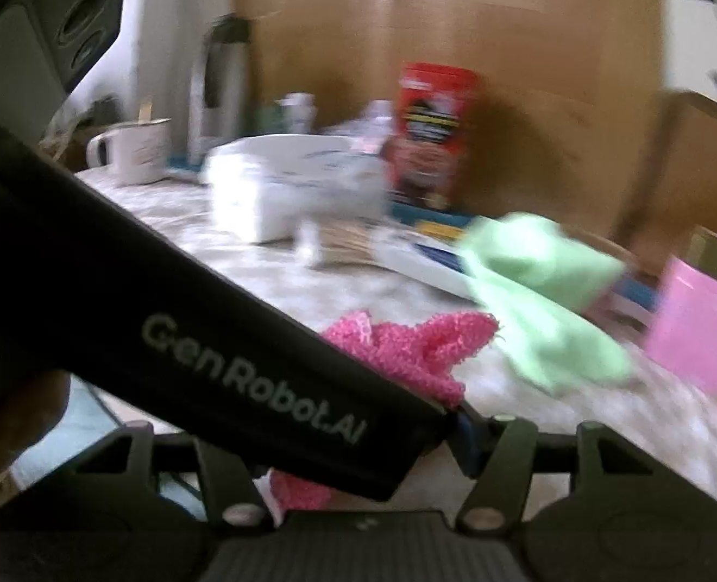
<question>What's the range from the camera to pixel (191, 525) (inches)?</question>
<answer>About 2.0 in.</answer>
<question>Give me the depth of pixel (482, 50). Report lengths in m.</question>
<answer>0.485 m or so.</answer>
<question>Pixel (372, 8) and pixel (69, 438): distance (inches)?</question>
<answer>26.4 in</answer>
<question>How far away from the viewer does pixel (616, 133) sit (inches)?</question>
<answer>The camera is 17.0 in from pixel (616, 133).</answer>
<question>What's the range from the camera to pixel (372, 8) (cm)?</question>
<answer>53.6 cm or so.</answer>
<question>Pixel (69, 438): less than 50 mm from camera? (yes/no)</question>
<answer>No.</answer>
